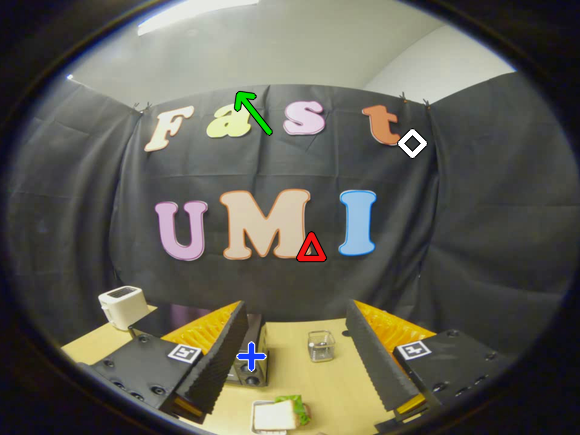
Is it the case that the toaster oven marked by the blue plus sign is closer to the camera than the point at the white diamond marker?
yes
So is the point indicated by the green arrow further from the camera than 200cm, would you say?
no
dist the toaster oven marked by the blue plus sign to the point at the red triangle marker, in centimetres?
approximately 54.6cm
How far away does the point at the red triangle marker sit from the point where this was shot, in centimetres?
approximately 78.6cm
